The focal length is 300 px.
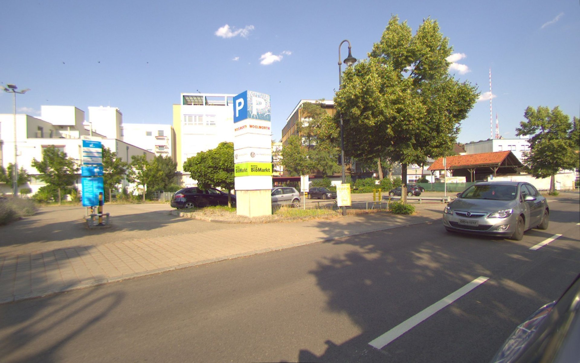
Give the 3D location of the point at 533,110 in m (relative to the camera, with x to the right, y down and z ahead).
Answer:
(22.46, -5.87, 27.29)

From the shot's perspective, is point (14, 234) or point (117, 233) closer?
point (117, 233)

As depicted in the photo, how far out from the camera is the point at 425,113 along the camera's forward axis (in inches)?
471

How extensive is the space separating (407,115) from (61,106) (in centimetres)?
5832

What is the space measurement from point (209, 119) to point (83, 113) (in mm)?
22269

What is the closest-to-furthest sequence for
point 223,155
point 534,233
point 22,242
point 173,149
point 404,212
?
point 22,242 → point 534,233 → point 404,212 → point 223,155 → point 173,149

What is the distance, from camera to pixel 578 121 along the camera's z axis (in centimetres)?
2433

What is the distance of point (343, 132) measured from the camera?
13.8 meters

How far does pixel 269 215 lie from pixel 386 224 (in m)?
4.09

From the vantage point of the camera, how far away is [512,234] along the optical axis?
24.2 ft

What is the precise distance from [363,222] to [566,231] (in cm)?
559

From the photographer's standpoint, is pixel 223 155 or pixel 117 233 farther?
pixel 223 155

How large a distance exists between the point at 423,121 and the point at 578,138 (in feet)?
78.0

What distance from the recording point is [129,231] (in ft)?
28.4

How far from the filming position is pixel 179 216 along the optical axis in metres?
13.8

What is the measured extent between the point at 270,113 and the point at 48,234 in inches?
310

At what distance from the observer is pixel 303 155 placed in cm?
6488

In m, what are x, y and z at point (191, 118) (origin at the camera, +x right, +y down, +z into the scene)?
(-17.51, -10.65, 55.81)

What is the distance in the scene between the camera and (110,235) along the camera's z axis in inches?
311

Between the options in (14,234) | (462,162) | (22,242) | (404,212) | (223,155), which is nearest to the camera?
(22,242)

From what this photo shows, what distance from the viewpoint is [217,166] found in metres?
14.1

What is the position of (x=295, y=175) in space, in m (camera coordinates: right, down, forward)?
(1.64, -0.44, 54.61)

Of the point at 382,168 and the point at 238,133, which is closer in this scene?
the point at 238,133
